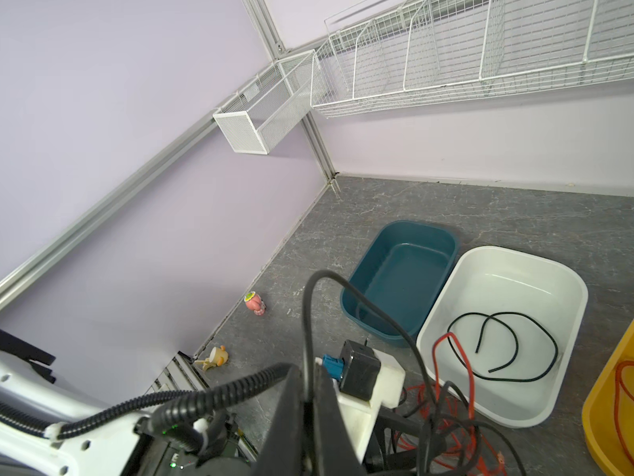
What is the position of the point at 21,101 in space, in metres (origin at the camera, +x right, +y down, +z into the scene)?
(-0.503, -0.217, 0.423)

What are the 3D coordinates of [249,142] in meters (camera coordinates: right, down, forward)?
(-0.162, -0.214, 0.619)

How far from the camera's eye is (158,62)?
554 mm

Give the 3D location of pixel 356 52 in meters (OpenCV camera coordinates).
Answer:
(0.085, -0.386, 0.583)

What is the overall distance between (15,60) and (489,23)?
80.2cm

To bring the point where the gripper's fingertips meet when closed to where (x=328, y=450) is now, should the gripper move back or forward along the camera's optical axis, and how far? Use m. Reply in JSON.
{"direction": "back", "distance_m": 0.039}

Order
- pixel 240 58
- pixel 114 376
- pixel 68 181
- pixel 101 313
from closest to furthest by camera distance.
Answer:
pixel 68 181, pixel 101 313, pixel 114 376, pixel 240 58

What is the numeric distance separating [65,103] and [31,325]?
15.46 inches

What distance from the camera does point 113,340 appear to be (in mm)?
588

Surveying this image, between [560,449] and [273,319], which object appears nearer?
[560,449]

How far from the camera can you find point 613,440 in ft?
1.102

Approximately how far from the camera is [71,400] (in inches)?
9.60

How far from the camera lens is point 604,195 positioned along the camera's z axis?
529 millimetres

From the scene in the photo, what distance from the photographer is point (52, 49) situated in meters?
0.437

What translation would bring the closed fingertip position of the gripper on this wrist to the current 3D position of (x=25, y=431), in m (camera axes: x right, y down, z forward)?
(-0.235, 0.101, 0.118)

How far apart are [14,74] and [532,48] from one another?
2.874ft

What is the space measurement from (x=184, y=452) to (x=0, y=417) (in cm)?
15.1

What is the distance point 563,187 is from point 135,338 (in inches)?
39.40

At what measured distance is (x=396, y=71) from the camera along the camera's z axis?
61.2cm

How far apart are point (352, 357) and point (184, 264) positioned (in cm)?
59.3

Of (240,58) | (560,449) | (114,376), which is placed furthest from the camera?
(240,58)

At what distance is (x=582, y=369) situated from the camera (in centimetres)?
38.8

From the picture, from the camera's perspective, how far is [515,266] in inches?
18.67

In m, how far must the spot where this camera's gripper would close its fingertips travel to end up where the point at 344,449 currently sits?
0.041

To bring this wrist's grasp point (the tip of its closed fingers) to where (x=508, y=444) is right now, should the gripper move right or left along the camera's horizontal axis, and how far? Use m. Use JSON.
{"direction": "right", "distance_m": 0.256}

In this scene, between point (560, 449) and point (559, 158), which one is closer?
point (560, 449)

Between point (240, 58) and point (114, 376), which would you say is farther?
point (240, 58)
